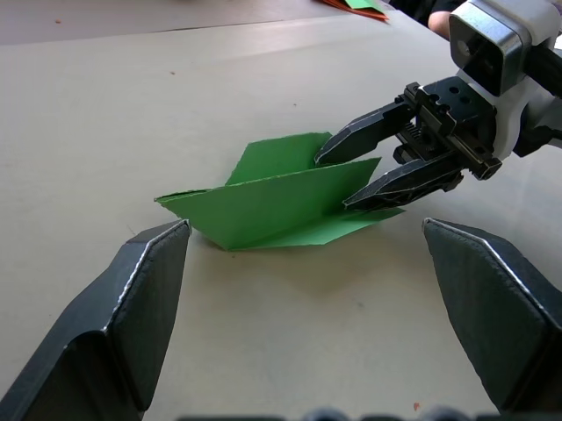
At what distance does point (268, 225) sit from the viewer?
191mm

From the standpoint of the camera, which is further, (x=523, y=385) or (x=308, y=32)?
(x=308, y=32)

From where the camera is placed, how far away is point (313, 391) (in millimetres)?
152

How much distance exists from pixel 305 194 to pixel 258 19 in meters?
0.324

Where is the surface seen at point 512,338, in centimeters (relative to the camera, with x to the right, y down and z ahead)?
(4.5, 2.5, 6.6)

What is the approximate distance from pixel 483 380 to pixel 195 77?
0.285 metres

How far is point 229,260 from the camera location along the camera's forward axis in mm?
182

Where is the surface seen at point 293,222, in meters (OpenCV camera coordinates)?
(0.008, 0.007, 0.204)

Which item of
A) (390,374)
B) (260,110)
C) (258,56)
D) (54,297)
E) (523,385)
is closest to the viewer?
(523,385)

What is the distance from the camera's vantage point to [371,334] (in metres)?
0.180

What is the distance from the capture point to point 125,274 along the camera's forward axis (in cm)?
6.8

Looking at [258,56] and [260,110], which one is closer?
[260,110]

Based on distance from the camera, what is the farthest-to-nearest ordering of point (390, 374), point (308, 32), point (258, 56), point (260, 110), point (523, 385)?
point (308, 32), point (258, 56), point (260, 110), point (390, 374), point (523, 385)

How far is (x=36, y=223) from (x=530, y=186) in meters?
0.411

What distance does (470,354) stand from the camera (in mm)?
80

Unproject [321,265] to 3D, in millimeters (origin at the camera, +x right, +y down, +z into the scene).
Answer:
(23, 32, 199)

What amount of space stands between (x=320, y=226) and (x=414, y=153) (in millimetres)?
91

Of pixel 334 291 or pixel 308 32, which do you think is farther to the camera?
pixel 308 32

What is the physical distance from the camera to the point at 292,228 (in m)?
0.205

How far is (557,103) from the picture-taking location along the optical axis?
213 mm

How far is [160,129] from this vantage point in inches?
9.22

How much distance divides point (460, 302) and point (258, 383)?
9.7 centimetres

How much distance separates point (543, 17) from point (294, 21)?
34.8 centimetres
